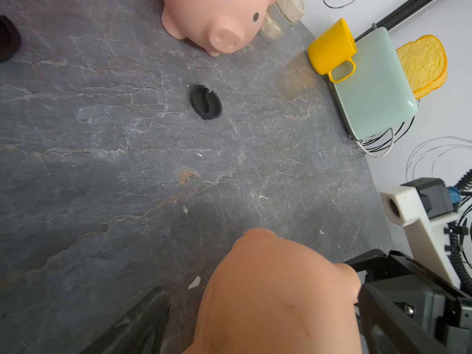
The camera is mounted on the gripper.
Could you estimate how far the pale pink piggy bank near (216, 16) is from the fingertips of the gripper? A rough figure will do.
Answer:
Approximately 8 inches
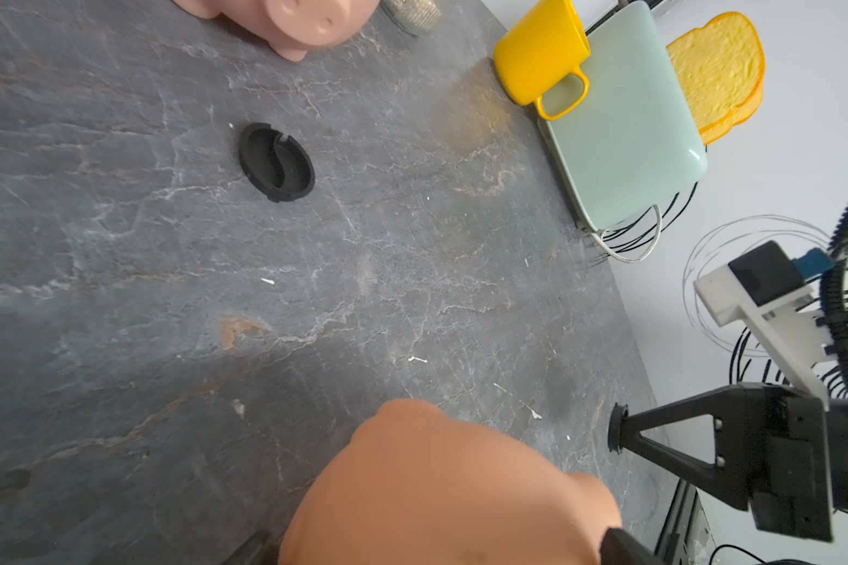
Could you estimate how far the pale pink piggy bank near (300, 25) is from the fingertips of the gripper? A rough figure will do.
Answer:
Approximately 8 inches
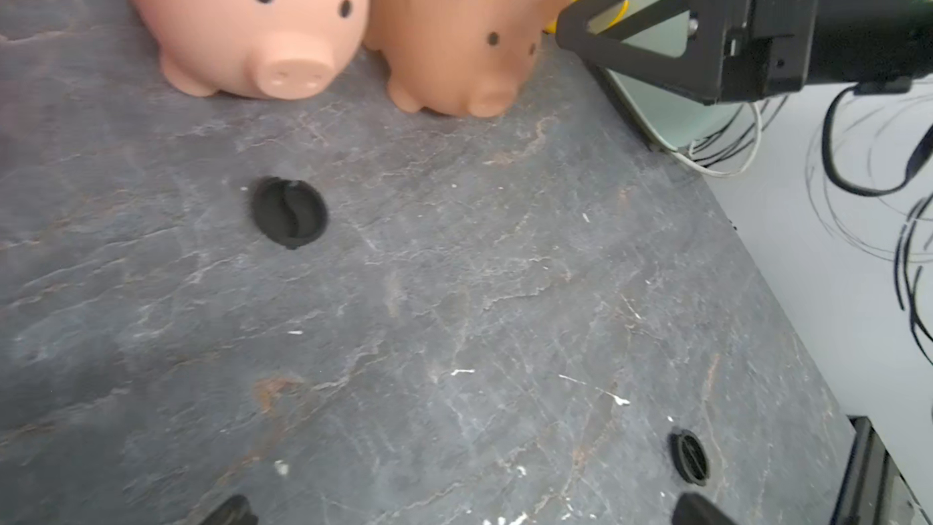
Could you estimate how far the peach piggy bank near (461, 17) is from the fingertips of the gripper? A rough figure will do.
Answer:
Approximately 9 inches
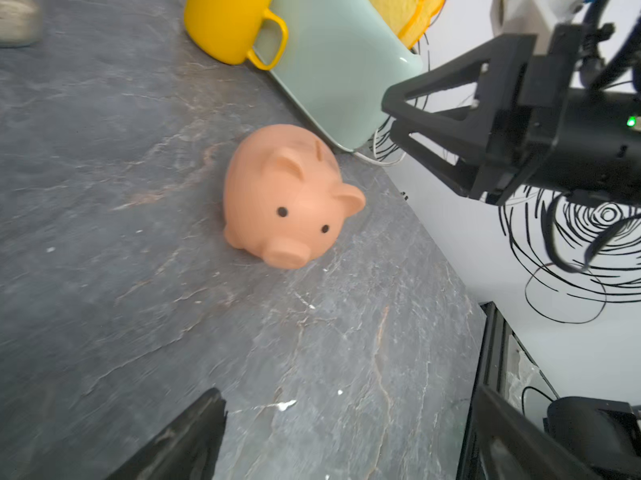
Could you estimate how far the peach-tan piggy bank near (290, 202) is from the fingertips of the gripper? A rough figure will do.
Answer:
Approximately 5 inches
